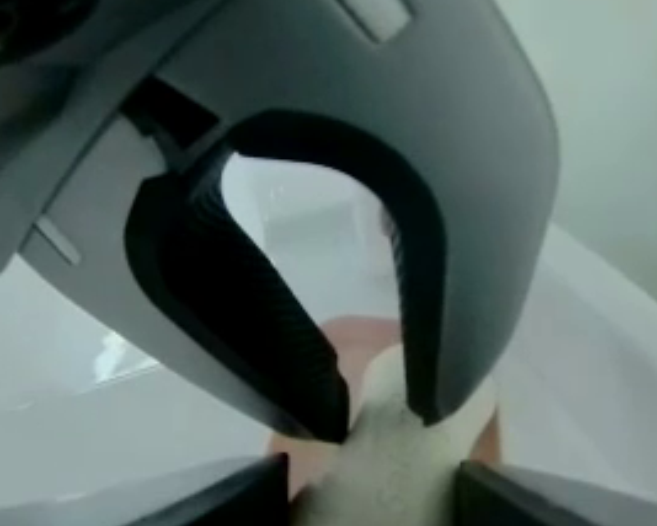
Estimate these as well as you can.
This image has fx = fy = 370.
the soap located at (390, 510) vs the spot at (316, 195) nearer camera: the soap located at (390, 510)
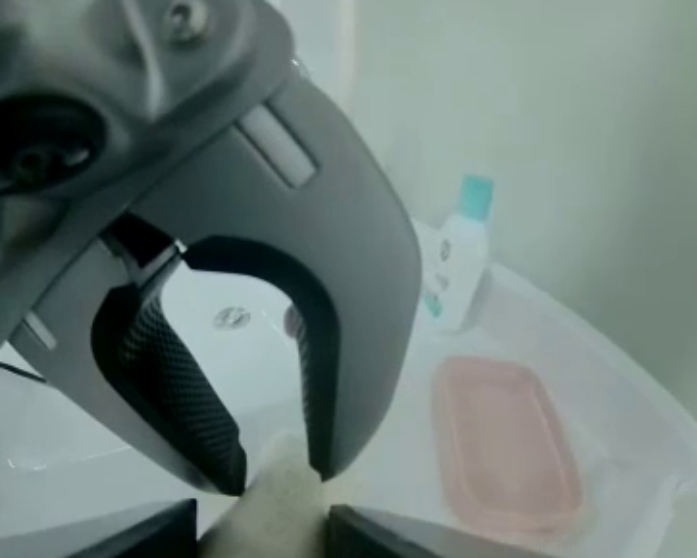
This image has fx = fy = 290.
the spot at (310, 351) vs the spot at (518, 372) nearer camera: the spot at (310, 351)
